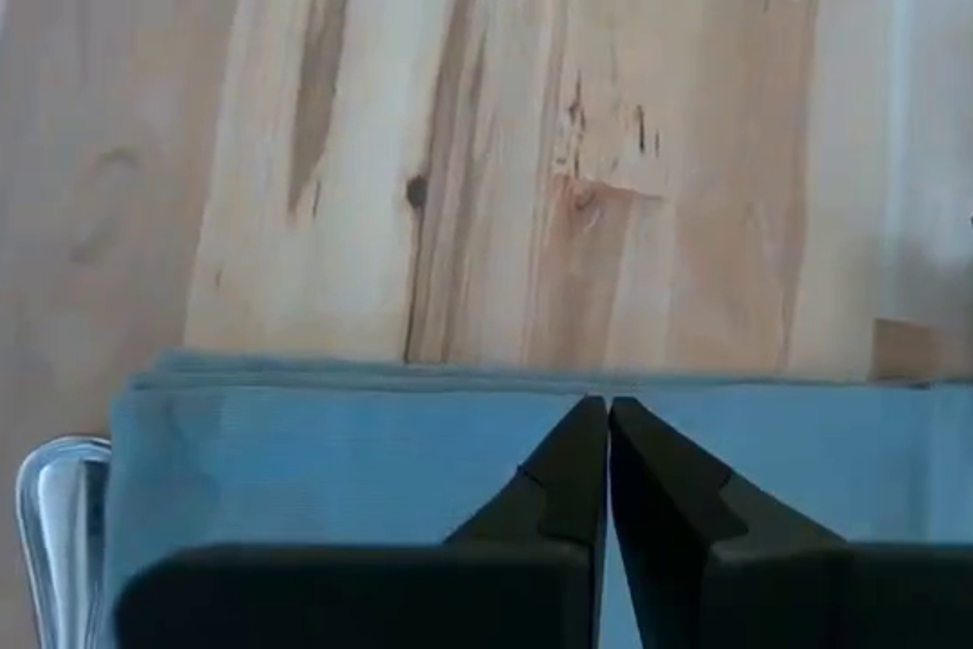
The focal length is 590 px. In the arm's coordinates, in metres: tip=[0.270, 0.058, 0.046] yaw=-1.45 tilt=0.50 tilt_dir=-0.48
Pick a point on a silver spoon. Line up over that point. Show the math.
Silver spoon: pixel (63, 471)
Spot straight below the gripper: (539, 404)
Gap right in the image ≈ -0.106 m
Gap up in the image ≈ -0.012 m
Image right, in the arm's axes = (cos(yaw), sin(yaw)) = (cos(-1.45), sin(-1.45)) = (0.121, -0.993)
Image up, in the arm's axes = (-sin(yaw), cos(yaw)) = (0.993, 0.121)
Move = gap right × image right + gap up × image up = -0.106 × (0.121, -0.993) + (-0.012) × (0.993, 0.121) = (-0.025, 0.104) m
Target = tip + move = (0.270, 0.058) + (-0.025, 0.104) = (0.245, 0.162) m
Distance to move = √((-0.025)² + 0.104²) = 0.107 m
Lined up before the move (within 0.02 m)? 0.107 ≥ 0.02, so no
